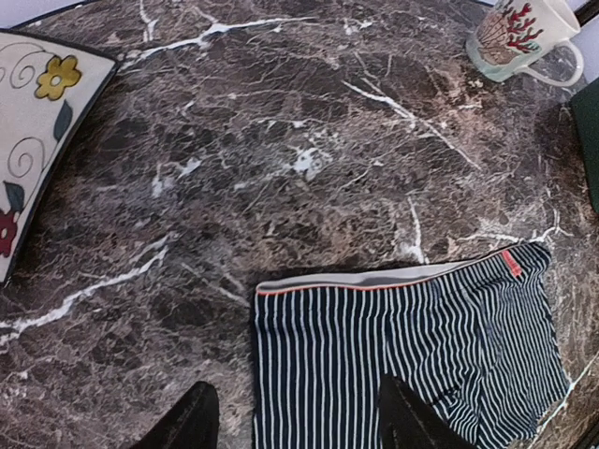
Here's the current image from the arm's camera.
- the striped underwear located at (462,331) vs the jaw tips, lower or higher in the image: higher
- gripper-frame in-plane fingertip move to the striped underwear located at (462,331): 0.150 metres to the right, then 0.100 metres down
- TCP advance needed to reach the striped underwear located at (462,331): 0.127 metres
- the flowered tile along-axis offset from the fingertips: 0.181 metres
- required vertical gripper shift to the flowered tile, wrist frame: 0.120 metres up
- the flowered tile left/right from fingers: 0.216 metres to the left
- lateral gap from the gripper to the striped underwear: 0.150 metres to the right
